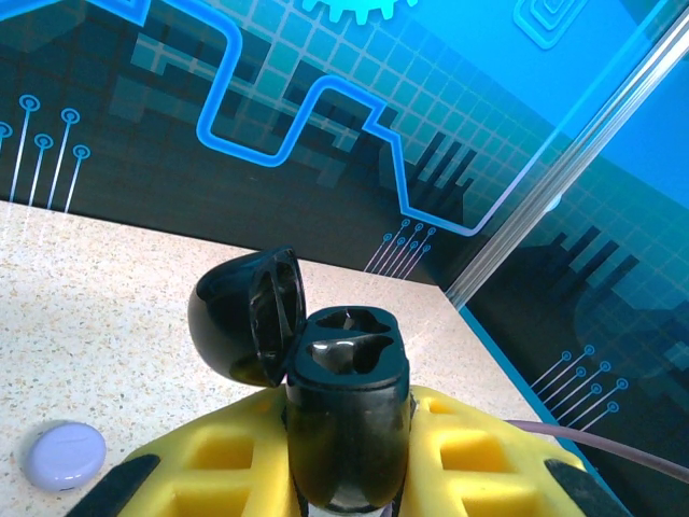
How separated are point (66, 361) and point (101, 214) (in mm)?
240

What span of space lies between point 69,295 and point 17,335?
0.07 m

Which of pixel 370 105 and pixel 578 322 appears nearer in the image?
pixel 370 105

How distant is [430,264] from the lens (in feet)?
2.94

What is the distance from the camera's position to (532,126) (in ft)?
2.47

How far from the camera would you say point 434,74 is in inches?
24.05

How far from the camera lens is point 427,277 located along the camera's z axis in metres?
0.92

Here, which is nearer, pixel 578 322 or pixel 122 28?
pixel 122 28

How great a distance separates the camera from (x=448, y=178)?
0.75 meters

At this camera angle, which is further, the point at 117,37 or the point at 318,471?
the point at 117,37

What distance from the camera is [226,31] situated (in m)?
0.47

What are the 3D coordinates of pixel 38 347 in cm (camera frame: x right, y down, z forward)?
(-27.4, 8.0, 37.1)

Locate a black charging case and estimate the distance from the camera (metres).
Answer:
(346, 404), 0.066 metres

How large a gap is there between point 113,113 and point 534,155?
2.332 ft

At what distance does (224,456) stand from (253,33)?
0.51m

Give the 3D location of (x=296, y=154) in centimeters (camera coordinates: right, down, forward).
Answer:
(-6.9, -14.9, 60.6)

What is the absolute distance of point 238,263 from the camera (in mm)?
82

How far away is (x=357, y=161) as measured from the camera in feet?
2.15
